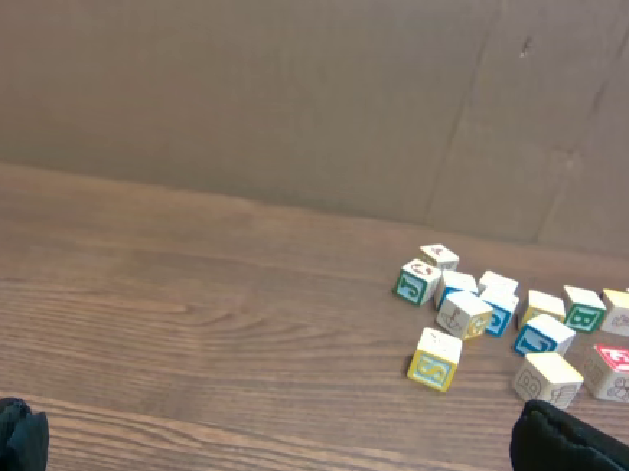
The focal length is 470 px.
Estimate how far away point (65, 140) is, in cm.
63.7
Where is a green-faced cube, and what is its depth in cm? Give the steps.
Position in the image: (416, 283)
Edges: (407, 300), (425, 264)
Size in pixels = sqrt((425 - 407)**2 + (300 - 264)**2) = 40 px
Physical size ~ 3.8 cm
Distance from the camera = focal length * physical size / size in pixels = 470 * 3.8 / 40 = 44.6 cm
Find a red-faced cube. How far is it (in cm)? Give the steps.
Position in the image: (615, 372)
Edges: (609, 399), (622, 349)
Size in pixels = sqrt((622 - 609)**2 + (399 - 349)**2) = 52 px
Physical size ~ 4.0 cm
Distance from the camera = focal length * physical size / size in pixels = 470 * 4.0 / 52 = 36.2 cm
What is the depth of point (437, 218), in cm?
61.2
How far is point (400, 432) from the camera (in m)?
0.31
